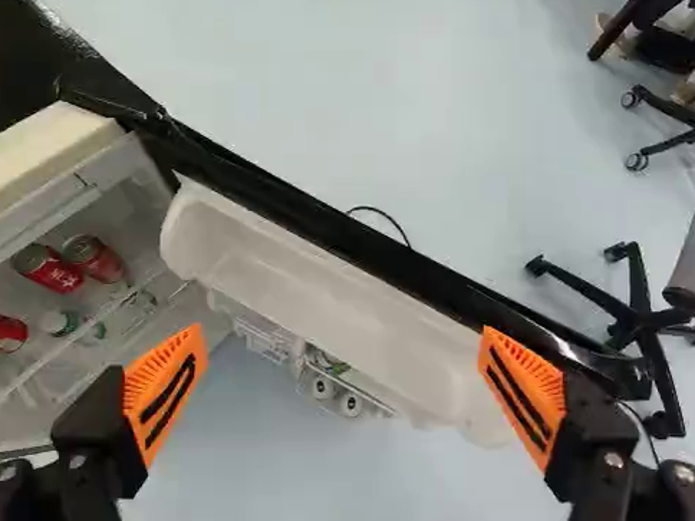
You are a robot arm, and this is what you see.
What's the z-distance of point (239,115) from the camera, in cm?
132.0 centimetres
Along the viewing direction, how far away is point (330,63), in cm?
148.4 centimetres
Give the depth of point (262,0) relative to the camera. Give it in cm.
158.7 centimetres
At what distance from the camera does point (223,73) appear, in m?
1.390 metres
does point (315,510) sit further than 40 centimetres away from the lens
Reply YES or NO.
YES
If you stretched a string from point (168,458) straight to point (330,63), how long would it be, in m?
1.545 metres
